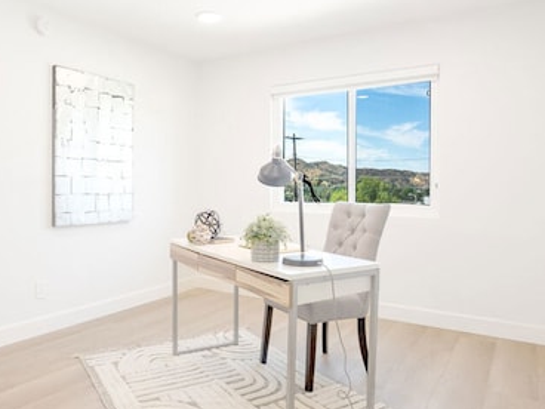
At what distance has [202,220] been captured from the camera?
2869 mm

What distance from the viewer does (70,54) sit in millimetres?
3417

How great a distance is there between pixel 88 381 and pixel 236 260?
1.14 metres

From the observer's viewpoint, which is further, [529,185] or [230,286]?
[230,286]

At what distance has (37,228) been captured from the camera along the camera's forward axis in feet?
10.6

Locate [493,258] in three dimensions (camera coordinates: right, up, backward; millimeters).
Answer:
(1577, -383, -3547)

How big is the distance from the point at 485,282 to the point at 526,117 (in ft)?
3.95

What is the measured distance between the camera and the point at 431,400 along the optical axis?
2491 millimetres

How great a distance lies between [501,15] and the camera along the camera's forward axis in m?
3.45

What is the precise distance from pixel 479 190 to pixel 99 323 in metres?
3.04

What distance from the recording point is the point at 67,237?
3.47 metres

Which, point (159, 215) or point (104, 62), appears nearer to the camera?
point (104, 62)

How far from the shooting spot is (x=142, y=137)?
13.6 ft

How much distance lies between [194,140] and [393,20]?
7.37 feet

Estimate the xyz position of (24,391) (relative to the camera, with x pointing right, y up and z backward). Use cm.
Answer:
(-131, -99, -236)

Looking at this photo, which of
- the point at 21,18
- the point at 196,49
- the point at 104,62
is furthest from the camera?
the point at 196,49

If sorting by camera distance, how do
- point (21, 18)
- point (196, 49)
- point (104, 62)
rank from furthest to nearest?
point (196, 49) > point (104, 62) > point (21, 18)

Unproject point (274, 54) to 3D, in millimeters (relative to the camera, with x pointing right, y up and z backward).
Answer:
(6, 1448, -4426)

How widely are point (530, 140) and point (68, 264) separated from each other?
348 cm

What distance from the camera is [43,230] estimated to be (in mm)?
3284

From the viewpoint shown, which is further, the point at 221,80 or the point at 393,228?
the point at 221,80

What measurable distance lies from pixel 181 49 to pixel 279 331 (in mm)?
2749

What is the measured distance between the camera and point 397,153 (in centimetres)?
398
